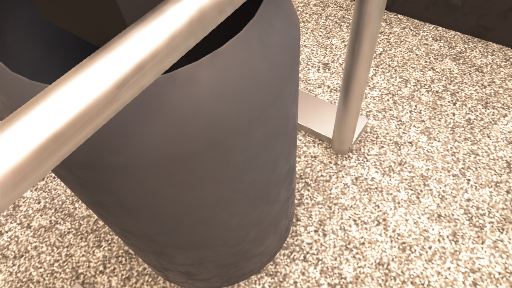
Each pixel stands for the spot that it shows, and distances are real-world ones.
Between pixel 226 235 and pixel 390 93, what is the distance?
2.584 ft

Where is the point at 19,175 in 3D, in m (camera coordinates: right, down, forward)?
(-0.133, 0.018, 0.202)

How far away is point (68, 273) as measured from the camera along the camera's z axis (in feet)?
2.905

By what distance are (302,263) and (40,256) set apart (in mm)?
663

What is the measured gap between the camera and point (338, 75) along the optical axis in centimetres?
121.5

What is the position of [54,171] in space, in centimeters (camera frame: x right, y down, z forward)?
(-26.4, 3.6, 47.0)

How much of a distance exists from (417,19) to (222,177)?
47.49 inches

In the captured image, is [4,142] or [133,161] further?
[133,161]

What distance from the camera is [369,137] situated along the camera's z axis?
1057 millimetres

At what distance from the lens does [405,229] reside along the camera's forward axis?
2.913ft

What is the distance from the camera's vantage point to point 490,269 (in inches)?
32.25

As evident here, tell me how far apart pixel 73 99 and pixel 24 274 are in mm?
890

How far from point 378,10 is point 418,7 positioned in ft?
2.640

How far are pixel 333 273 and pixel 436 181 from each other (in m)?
0.381

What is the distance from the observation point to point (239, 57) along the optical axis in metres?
0.398

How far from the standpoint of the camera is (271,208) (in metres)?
0.659

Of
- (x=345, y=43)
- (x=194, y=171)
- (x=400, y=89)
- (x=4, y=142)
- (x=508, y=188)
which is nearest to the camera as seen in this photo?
(x=4, y=142)

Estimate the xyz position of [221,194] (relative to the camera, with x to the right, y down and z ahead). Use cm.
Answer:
(-4.9, 7.1, 50.6)

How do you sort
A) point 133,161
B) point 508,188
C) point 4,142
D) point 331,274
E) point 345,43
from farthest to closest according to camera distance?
point 345,43 → point 508,188 → point 331,274 → point 133,161 → point 4,142

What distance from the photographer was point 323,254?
867 mm

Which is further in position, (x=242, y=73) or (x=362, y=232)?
(x=362, y=232)

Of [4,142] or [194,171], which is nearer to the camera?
[4,142]

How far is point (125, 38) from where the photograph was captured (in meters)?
0.243
